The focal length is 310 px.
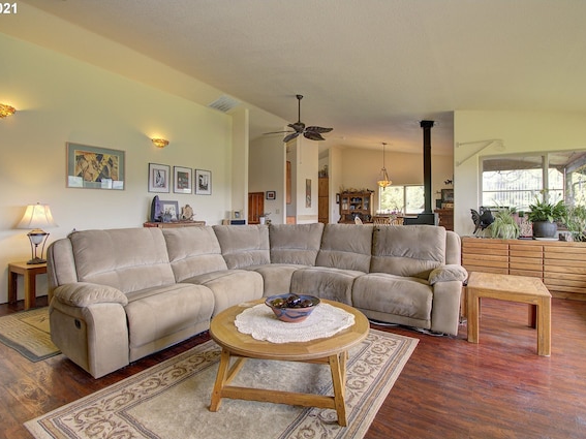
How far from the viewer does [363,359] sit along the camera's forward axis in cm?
234

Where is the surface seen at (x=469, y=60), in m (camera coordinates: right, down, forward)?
(1.88, -1.69, 3.26)

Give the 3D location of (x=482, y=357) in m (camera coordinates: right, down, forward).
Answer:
(1.47, 1.08, 2.38)

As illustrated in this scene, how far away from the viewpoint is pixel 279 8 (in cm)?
293

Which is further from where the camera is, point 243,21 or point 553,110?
point 553,110

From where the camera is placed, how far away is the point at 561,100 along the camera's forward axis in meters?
3.90

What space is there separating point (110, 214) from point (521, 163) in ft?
21.6

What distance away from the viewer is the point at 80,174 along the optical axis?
458 centimetres

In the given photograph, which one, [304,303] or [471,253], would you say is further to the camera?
[471,253]

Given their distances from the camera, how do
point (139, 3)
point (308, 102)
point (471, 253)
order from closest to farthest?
point (139, 3)
point (471, 253)
point (308, 102)

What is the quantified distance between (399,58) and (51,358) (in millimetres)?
4320

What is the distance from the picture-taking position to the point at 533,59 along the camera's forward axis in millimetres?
2986

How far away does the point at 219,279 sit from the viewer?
3.08 metres

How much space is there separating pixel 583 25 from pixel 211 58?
3931 mm

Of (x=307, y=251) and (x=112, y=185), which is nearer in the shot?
(x=307, y=251)

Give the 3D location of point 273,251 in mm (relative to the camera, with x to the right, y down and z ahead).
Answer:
(-258, 432, 4221)

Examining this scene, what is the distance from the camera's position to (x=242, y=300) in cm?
316

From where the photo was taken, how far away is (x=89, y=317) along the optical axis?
2083 mm

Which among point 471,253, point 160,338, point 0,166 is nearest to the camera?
point 160,338

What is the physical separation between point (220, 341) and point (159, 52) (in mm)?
4086

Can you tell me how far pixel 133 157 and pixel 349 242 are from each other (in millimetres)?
3856

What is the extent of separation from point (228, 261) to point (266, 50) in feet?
8.59

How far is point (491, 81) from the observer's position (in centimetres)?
368
